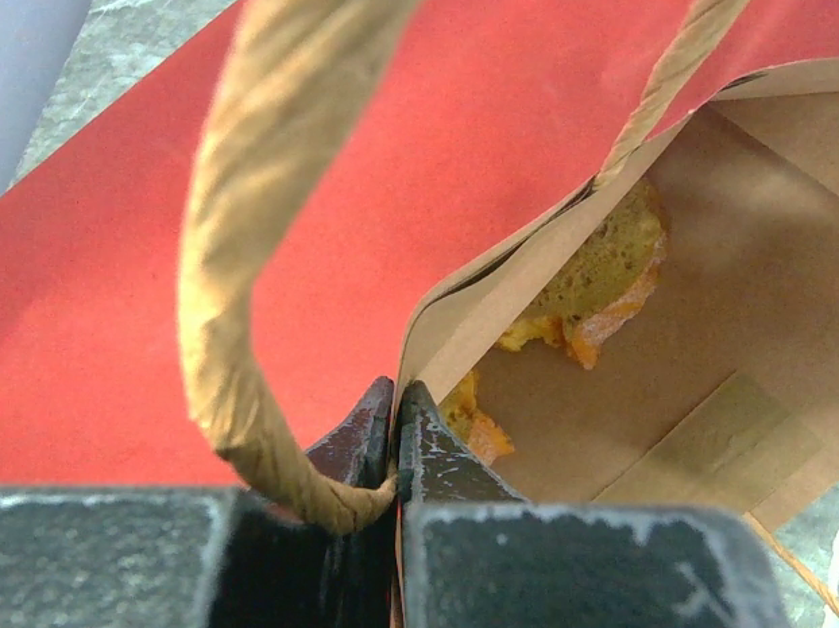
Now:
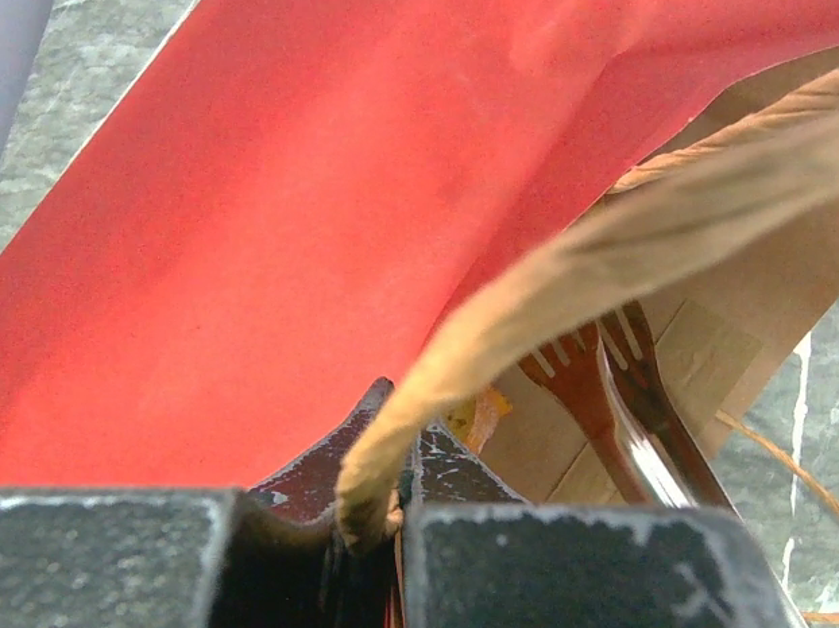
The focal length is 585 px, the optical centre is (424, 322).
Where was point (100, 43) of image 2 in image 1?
[132, 53]
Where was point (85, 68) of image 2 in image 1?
[114, 77]
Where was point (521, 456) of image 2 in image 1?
hidden
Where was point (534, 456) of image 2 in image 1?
hidden
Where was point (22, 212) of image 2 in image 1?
hidden
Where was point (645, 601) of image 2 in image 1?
on the gripper
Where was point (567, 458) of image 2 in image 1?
hidden
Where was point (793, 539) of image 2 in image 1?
out of view
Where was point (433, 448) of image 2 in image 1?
on the gripper
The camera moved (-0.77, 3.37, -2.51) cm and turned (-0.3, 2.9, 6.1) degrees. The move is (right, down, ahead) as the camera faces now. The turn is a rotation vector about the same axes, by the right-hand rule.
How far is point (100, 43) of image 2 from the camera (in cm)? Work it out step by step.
In image 1: (132, 53)
Lens distortion: small
Corrected for the turn = (132, 53) rotated by (0.3, -2.9, -6.1) degrees = (65, 77)
Parallax in x = 65 - 100 = -35 px
Pixels from centre = 65 - 424 = -359 px
Depth = (focal length · move right - pixels from centre · move ahead) / parallax = (585 · (-0.77) - (-359) · (-2.51)) / (-35) = (-450.45 - 901.09) / (-35) = -1351.54 / (-35) = 38.6 cm
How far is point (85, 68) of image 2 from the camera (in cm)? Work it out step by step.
In image 1: (114, 77)
Lens distortion: small
Corrected for the turn = (114, 77) rotated by (0.3, -2.9, -6.1) degrees = (49, 103)
Parallax in x = 49 - 85 = -36 px
Pixels from centre = 49 - 424 = -375 px
Depth = (focal length · move right - pixels from centre · move ahead) / parallax = (585 · (-0.77) - (-375) · (-2.51)) / (-36) = (-450.45 - 941.25) / (-36) = -1391.7 / (-36) = 38.7 cm
